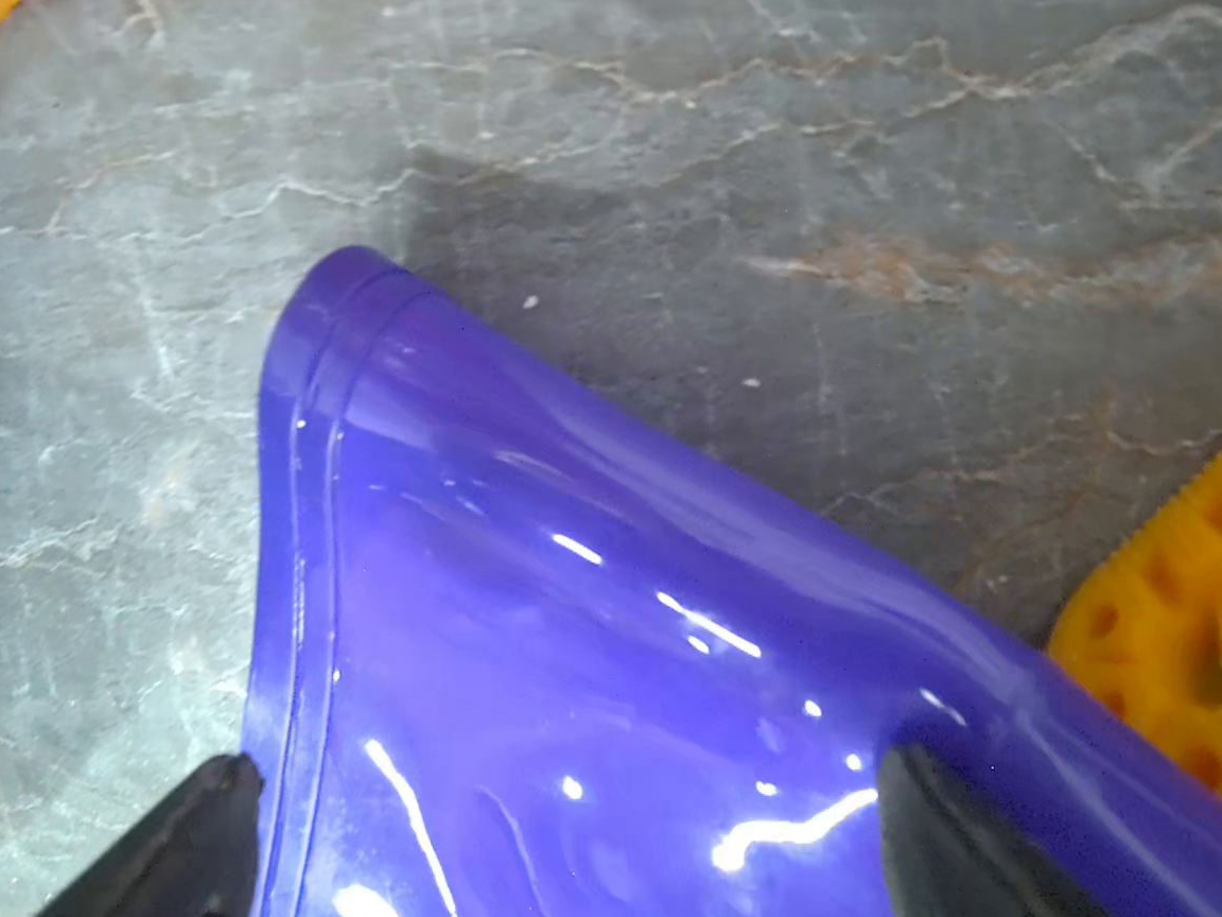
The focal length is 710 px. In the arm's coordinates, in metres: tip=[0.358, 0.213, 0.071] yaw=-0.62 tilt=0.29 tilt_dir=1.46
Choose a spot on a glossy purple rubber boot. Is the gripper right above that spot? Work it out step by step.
Glossy purple rubber boot: at (595, 673)
Spot straight below the gripper: (598, 661)
Error right in the picture ≈ 0.000 m
Error up in the picture ≈ -0.003 m
Picture right, in the arm's axes = (cos(yaw), sin(yaw)) = (cos(-0.62), sin(-0.62)) = (0.814, -0.581)
Picture up, in the arm's axes = (-sin(yaw), cos(yaw)) = (0.581, 0.814)
Move = error right × picture right + error up × picture up = 0.000 × (0.814, -0.581) + (-0.003) × (0.581, 0.814) = (-0.002, -0.002) m
Target = tip + move = (0.358, 0.213) + (-0.002, -0.002) = (0.356, 0.211) m
Length of the move = √((-0.002)² + (-0.002)²) = 0.003 m
Lined up (within 0.02 m)? 0.003 < 0.02, so yes
